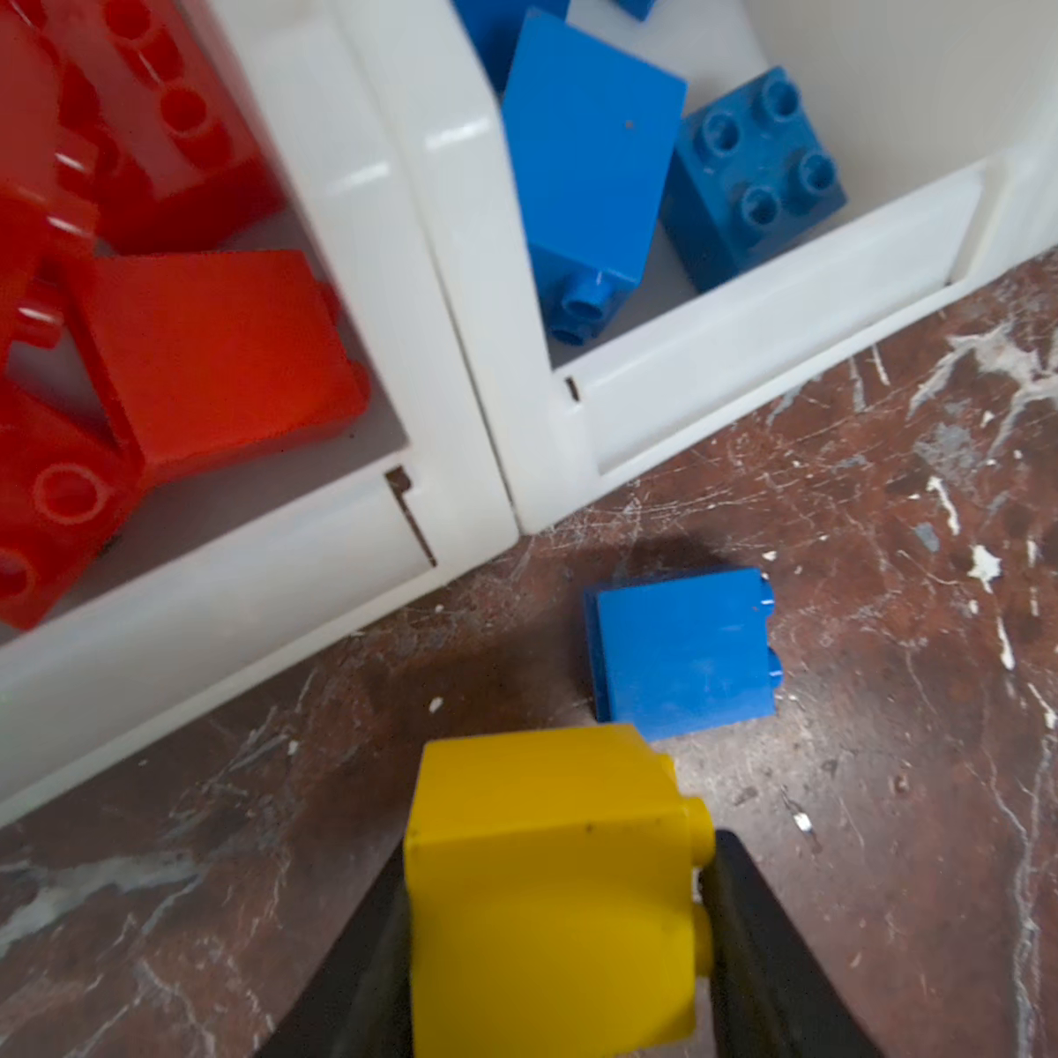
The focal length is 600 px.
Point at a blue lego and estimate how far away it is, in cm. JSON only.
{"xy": [685, 663], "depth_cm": 13.0}
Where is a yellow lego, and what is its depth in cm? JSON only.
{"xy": [562, 843], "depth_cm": 7.8}
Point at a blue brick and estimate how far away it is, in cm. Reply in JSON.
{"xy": [591, 108], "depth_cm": 10.7}
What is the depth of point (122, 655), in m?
0.086
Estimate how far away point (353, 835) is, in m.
0.131
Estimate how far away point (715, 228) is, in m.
0.127
